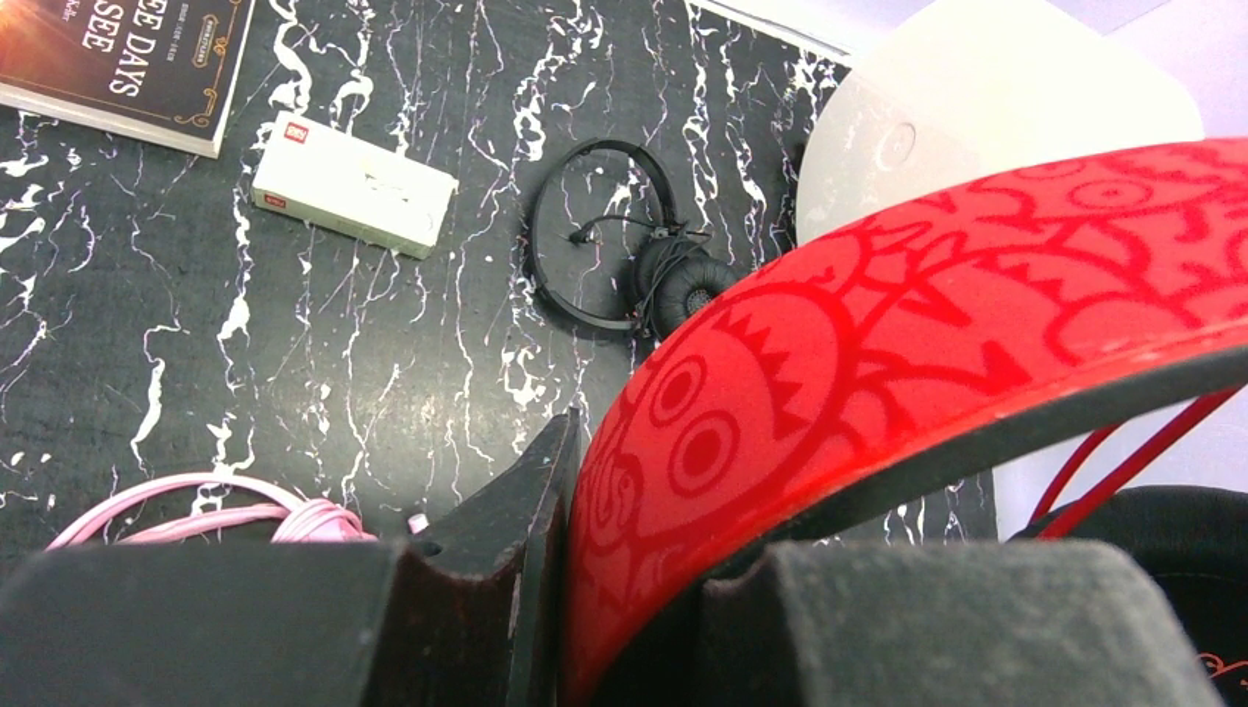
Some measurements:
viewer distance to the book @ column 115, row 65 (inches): 15
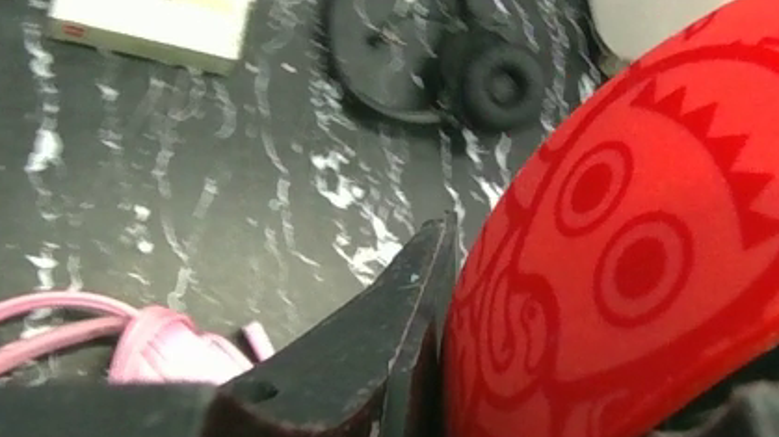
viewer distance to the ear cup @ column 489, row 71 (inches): 24
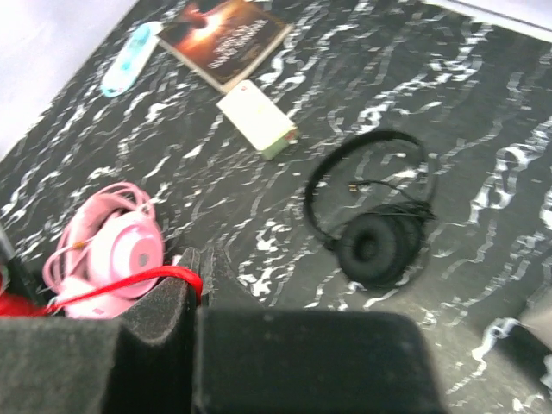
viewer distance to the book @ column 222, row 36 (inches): 24
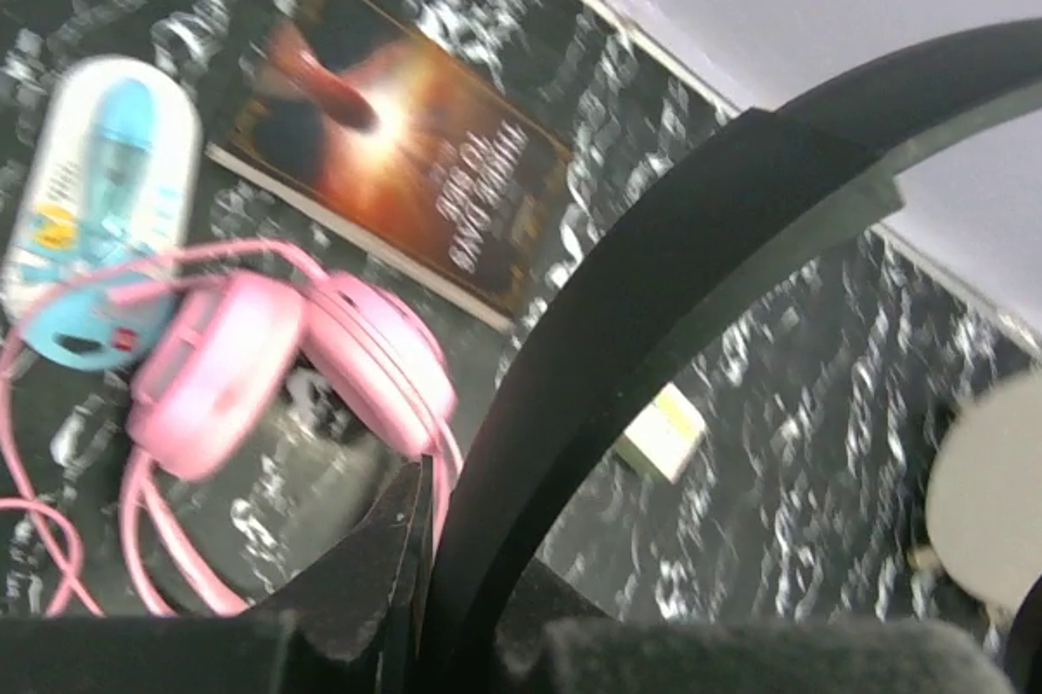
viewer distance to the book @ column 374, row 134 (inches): 18
